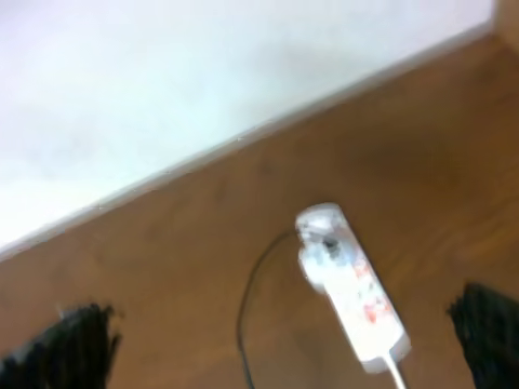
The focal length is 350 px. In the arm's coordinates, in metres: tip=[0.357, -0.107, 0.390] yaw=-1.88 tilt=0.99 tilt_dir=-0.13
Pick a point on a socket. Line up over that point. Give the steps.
Socket: at (354, 286)
Going straight down, the gripper lands at: (357, 383)
Error right in the picture ≈ 0.010 m
Error up in the picture ≈ 0.113 m
Picture right, in the arm's axes = (cos(yaw), sin(yaw)) = (cos(-1.88), sin(-1.88)) = (-0.304, -0.953)
Picture up, in the arm's axes = (-sin(yaw), cos(yaw)) = (0.953, -0.304)
Move = error right × picture right + error up × picture up = 0.010 × (-0.304, -0.953) + 0.113 × (0.953, -0.304) = (0.105, -0.044) m
New position = tip + move = (0.357, -0.107) + (0.105, -0.044) = (0.462, -0.151) m
Distance to move = √(0.105² + (-0.044)²) = 0.114 m
Lined up before moving (within 0.02 m)? 0.114 ≥ 0.02, so no
